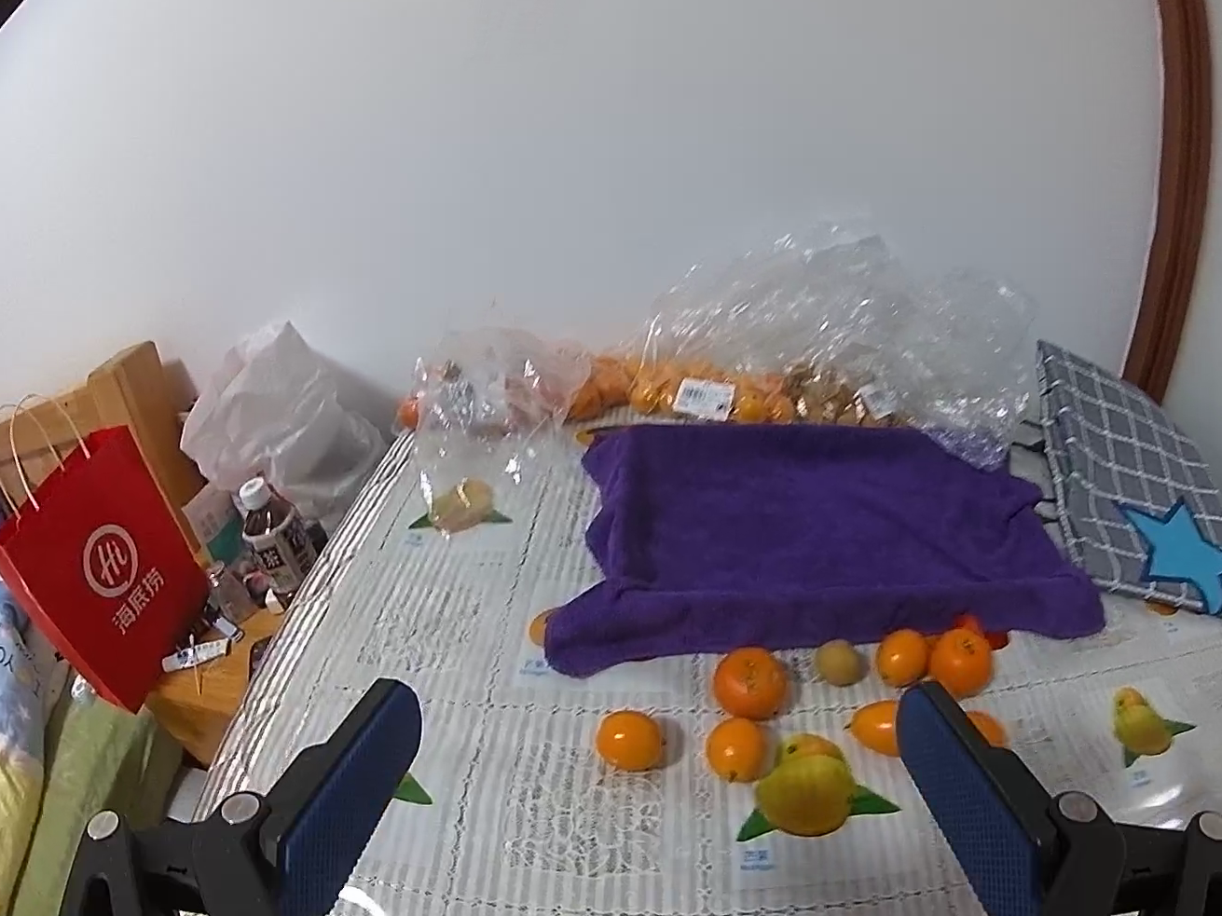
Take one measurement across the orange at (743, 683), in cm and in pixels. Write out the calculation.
Actual size ~ 4.1 cm
Opposite edges: (712, 683), (787, 683)
Size in the image = 787 - 712 = 75 px
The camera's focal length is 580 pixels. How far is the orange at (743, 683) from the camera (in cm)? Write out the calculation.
Depth = focal length * actual size / size in the image = 580 * 4.1 / 75 = 31.7 cm
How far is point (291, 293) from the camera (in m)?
0.60
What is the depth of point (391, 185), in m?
0.53
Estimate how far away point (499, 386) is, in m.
0.50
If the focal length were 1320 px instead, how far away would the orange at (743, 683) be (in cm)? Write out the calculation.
Depth = focal length * actual size / size in the image = 1320 * 4.1 / 75 = 72.2 cm
